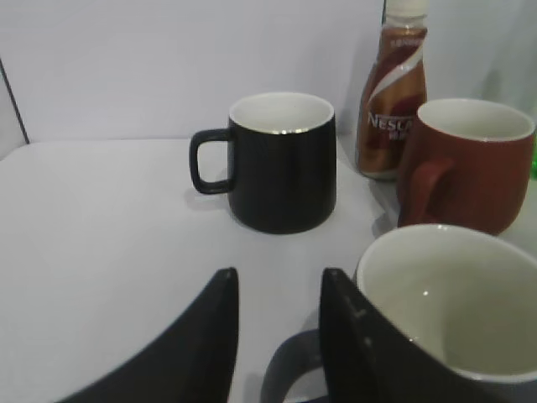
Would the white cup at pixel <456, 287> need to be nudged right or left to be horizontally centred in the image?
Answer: left
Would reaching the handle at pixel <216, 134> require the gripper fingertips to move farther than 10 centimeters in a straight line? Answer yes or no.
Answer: yes
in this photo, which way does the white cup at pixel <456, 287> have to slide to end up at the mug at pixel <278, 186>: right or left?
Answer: left
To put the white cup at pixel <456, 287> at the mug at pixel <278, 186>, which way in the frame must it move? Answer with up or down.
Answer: up
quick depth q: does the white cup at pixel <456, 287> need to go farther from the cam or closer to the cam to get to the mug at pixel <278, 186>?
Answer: farther
